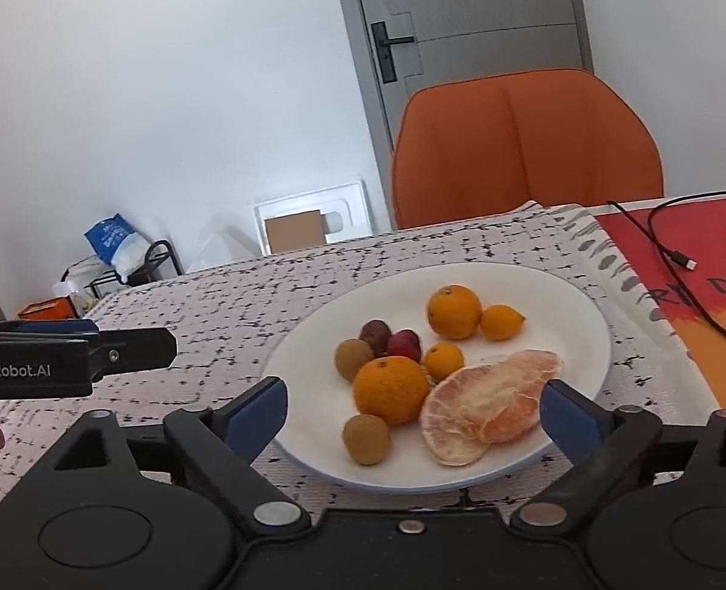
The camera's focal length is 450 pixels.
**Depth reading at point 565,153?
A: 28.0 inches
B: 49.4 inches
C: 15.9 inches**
A

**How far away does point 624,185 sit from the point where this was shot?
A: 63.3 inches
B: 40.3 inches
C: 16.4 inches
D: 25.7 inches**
D

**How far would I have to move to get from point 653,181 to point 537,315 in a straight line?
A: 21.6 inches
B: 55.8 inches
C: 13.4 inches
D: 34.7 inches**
A

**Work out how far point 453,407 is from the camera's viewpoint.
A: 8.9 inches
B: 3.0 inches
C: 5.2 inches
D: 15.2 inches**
A

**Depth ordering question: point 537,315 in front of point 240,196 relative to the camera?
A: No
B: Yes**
B

